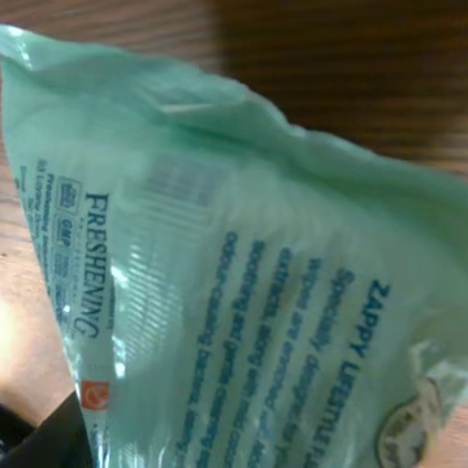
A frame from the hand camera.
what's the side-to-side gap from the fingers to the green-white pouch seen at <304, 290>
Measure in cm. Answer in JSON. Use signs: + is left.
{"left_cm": -1.5}
